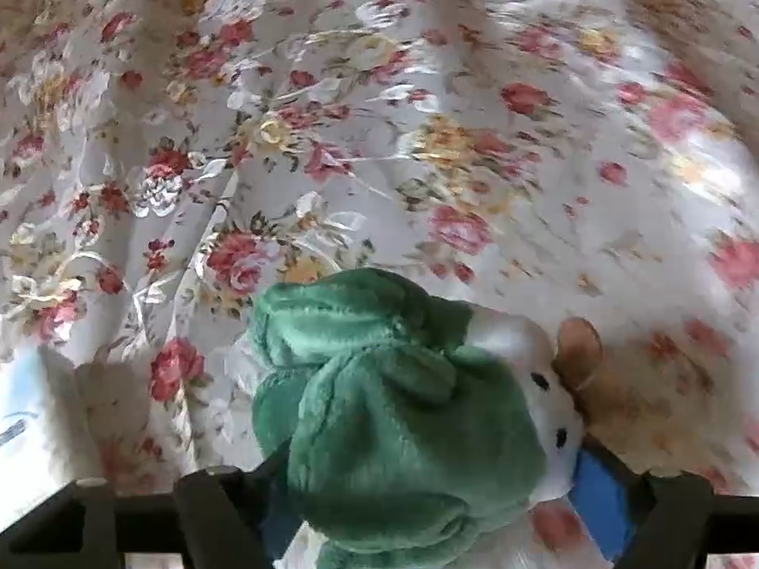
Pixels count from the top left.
> Tell me how wide the green soft toy at x=425, y=415 is. In cm, please.
Around 5.6 cm, I'd say.
> how far the flowery bedspread at x=528, y=40 from the green soft toy at x=425, y=415
In cm, please.
Roughly 25.6 cm in a straight line.
> Tell me how far into the scene the green soft toy at x=425, y=415 sits, measured from the camera. In cm, please.
Maybe 10.6 cm.
